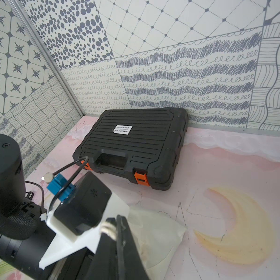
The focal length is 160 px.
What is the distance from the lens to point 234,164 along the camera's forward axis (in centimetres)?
47.2

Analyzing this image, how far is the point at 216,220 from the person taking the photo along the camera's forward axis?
1.289 ft

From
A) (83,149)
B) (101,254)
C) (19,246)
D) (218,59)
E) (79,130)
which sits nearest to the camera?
(101,254)

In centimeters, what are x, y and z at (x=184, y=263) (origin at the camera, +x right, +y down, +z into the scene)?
(8.9, 24.0, 35.2)

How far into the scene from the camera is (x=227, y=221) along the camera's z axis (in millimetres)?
389

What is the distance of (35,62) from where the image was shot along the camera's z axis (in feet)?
2.236

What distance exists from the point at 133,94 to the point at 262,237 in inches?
21.32

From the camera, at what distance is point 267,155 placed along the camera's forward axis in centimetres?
46.8

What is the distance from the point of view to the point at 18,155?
13.0cm

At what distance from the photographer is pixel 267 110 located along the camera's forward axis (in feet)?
1.631

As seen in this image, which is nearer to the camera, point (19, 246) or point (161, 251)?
point (19, 246)

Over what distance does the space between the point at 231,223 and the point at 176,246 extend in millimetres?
126

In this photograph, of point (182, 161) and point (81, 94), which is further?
point (81, 94)

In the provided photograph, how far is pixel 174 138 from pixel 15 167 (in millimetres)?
420

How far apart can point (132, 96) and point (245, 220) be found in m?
0.512

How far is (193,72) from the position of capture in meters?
0.502

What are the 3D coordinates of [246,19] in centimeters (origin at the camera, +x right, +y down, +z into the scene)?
(22.4, -24.2, 37.6)
